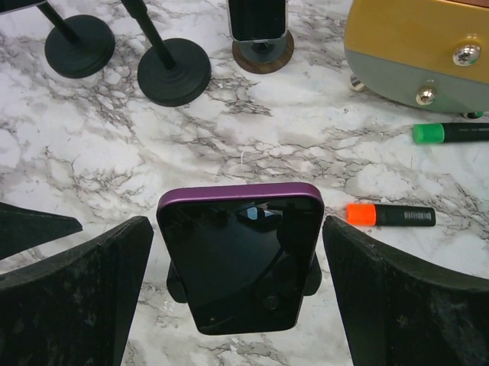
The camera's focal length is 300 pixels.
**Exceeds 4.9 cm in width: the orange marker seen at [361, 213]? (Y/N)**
N

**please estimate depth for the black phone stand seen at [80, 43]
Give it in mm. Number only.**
470

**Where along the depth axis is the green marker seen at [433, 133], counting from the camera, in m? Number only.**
0.382

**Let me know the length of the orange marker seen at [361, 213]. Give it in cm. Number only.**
10.7

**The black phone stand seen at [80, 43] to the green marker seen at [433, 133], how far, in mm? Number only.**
536

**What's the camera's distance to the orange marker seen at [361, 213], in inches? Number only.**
14.4

